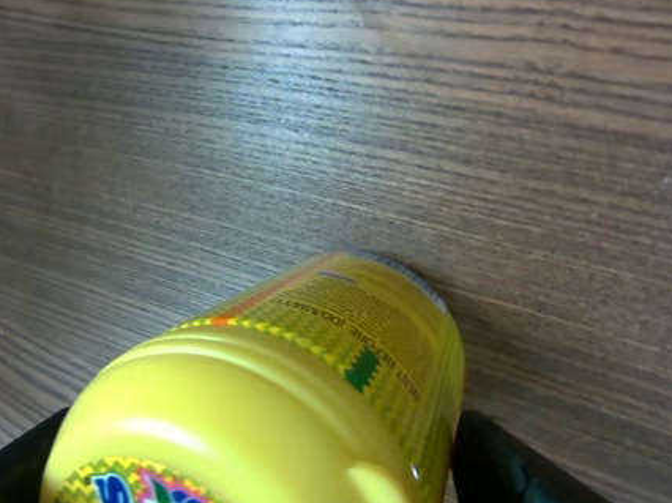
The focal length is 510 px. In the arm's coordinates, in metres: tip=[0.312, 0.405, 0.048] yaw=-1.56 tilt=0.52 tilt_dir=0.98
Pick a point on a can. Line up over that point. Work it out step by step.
Can: pixel (267, 421)
Going straight down, the gripper lands at: (359, 341)
Gap right in the picture ≈ 0.013 m, ignoring height (the point only appears left of the landing spot because of the viewpoint)
Gap up in the picture ≈ 0.018 m, ignoring height (the point only appears below the landing spot because of the viewpoint)
Picture right, in the arm's axes = (cos(yaw), sin(yaw)) = (cos(-1.56), sin(-1.56)) = (0.011, -1.000)
Picture up, in the arm's axes = (-sin(yaw), cos(yaw)) = (1.000, 0.011)
Move = gap right · picture right + gap up · picture up = 0.013 · (0.011, -1.000) + 0.018 · (1.000, 0.011) = (0.018, -0.013) m
Target = tip + move = (0.312, 0.405) + (0.018, -0.013) = (0.330, 0.392) m
Distance to move = √(0.018² + (-0.013)²) = 0.022 m
Lined up already (within 0.02 m)? 0.022 ≥ 0.02, so no
